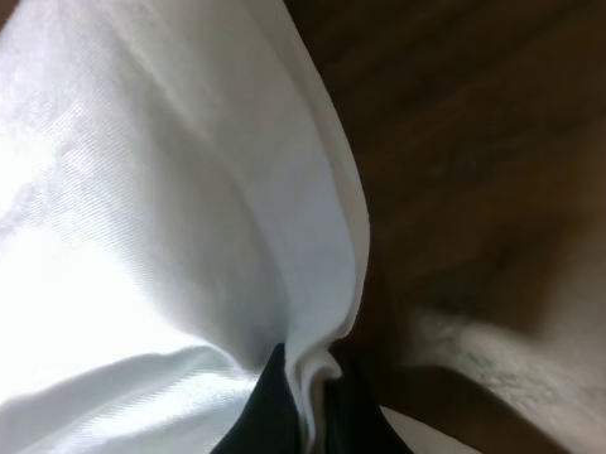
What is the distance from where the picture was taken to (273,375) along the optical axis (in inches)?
3.06

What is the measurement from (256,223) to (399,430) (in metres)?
0.057

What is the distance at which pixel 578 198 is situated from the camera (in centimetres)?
7.0

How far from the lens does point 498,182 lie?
7.3 cm

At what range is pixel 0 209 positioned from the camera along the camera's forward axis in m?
0.107

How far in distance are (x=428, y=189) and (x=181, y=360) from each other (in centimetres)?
7.6

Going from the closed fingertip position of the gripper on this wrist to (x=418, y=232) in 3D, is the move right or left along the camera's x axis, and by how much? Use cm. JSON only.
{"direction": "right", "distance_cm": 2.1}

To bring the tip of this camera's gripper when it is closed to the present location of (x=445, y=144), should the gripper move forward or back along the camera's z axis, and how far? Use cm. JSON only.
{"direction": "back", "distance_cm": 2.2}

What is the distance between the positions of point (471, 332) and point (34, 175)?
0.106 metres

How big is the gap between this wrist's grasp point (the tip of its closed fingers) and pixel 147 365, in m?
0.047

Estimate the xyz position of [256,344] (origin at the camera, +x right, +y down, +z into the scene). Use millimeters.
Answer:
(-11, 28, 98)

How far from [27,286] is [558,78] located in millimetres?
134

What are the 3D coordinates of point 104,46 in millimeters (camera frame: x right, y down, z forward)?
(-39, -36, 80)

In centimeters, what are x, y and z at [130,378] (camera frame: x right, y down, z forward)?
(-4.8, 4.3, 11.6)

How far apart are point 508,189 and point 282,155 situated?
4.2 cm

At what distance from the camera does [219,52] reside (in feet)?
0.250

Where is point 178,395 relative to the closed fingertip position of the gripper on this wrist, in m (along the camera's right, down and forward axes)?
(-0.036, 0.012, 0.017)

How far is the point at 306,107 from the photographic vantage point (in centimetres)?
7.6

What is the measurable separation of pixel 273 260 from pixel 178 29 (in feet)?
0.161

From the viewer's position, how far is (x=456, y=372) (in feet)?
0.289

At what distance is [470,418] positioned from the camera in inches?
3.58

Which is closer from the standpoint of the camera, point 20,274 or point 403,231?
point 403,231

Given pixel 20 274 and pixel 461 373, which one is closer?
pixel 461 373

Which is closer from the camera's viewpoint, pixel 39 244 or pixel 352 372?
pixel 352 372

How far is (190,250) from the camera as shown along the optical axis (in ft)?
0.308
